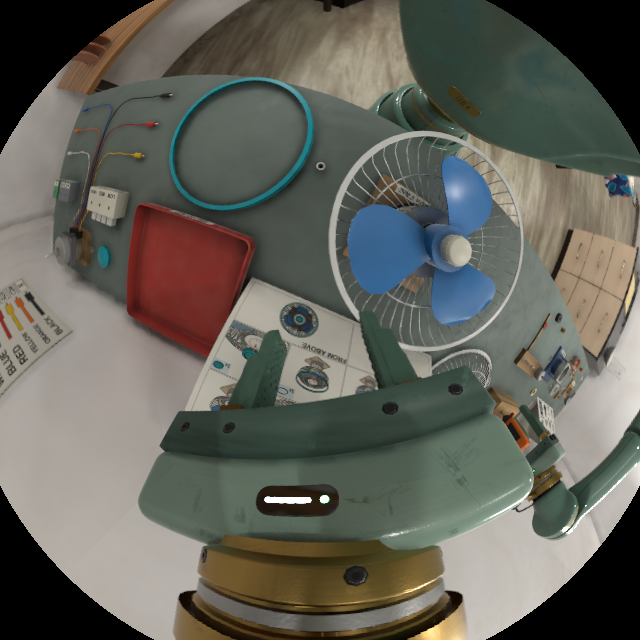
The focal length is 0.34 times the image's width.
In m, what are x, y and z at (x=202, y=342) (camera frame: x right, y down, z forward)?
(-0.268, 0.051, 0.445)

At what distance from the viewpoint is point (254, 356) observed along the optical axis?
12.2 cm

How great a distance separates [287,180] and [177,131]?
0.865 ft

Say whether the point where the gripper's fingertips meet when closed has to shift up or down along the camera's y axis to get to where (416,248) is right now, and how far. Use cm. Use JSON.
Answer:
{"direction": "up", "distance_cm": 8.7}

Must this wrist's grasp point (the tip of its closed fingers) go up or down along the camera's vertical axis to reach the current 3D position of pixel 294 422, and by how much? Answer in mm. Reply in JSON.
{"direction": "down", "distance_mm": 21}

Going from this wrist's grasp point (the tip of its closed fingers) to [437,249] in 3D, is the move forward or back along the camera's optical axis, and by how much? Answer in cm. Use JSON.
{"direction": "forward", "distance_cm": 4.3}

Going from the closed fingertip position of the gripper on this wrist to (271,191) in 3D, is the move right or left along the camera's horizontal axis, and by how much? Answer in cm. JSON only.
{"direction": "left", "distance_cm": 8.0}

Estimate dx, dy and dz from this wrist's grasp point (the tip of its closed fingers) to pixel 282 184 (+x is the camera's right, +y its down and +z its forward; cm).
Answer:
(-6.1, -22.8, 14.8)

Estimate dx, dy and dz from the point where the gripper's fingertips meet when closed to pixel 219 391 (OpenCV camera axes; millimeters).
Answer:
(-139, 89, 114)

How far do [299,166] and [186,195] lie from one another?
0.212m

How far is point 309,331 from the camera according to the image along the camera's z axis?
1.207ft

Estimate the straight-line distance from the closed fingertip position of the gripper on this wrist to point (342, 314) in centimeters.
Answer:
26.8

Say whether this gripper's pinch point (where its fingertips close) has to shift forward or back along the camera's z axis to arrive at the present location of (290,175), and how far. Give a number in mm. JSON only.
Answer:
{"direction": "forward", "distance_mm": 141}

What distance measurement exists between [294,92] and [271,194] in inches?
7.98

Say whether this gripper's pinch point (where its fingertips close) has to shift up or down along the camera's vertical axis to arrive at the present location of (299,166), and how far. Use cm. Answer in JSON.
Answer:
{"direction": "up", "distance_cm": 25.5}

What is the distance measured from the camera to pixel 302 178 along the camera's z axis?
0.308 meters

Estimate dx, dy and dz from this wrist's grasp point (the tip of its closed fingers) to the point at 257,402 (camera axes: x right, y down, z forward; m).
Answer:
(-0.029, 0.029, -0.060)

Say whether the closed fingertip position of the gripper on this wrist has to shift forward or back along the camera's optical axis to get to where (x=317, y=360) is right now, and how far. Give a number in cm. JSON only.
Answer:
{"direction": "forward", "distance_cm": 19.4}

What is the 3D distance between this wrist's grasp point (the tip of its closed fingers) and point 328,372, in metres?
0.205

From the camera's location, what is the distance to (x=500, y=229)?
321 mm
